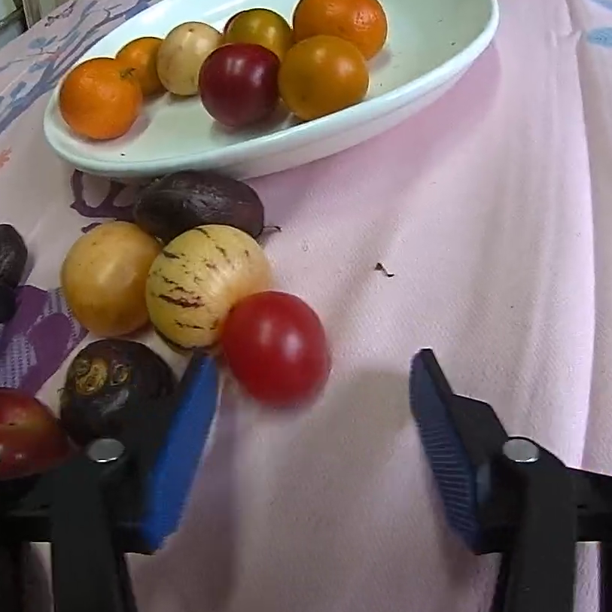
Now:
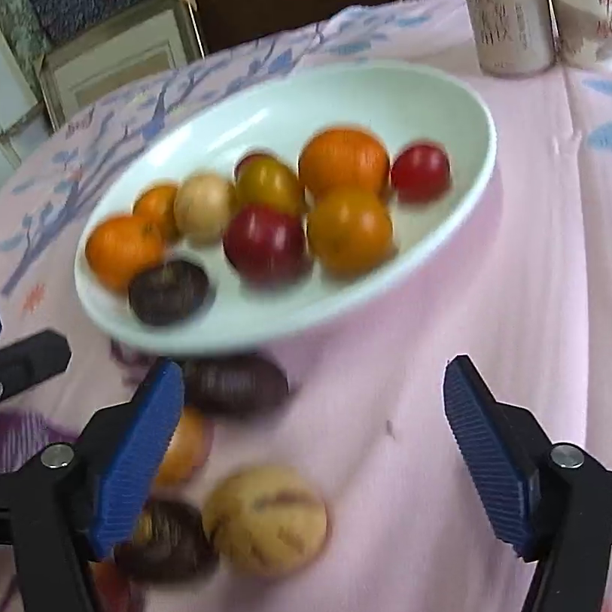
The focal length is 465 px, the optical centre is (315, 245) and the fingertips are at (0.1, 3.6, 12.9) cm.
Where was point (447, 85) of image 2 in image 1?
out of view
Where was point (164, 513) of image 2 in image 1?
[122, 357]
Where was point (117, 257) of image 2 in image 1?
[92, 96]
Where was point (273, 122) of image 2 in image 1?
out of view
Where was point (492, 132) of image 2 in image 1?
[494, 3]
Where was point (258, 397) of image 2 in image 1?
[232, 215]
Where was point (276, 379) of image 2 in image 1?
[254, 203]
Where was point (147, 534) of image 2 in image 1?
[99, 381]
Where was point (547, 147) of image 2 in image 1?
[545, 39]
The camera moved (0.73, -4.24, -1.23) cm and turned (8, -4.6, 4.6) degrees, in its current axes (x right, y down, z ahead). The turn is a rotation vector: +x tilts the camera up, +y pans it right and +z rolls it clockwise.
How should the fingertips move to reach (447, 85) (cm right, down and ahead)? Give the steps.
In image 1: out of view, so can't triangulate
Depth by eye ≈ 26.9 cm
Right of the camera ≈ 8.2 cm
Down from the camera ≈ -9.9 cm
Offset = (right, down, depth) - fingertips = (8.2, -9.9, 26.9) - (0.1, 3.6, 12.9) = (8.1, -13.5, 14.0) cm
Would closing now pinch that exact spot? no
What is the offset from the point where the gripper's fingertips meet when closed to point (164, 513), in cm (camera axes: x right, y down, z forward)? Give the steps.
In image 1: (122, 357)
Lens distortion: too large to triangulate
Depth by eye ≈ 14.1 cm
Right of the camera ≈ -5.4 cm
Down from the camera ≈ 9.7 cm
Offset = (right, down, depth) - fingertips = (-5.4, 9.7, 14.1) - (0.1, 3.6, 12.9) = (-5.5, 6.1, 1.2) cm
Would closing now pinch that exact spot? no
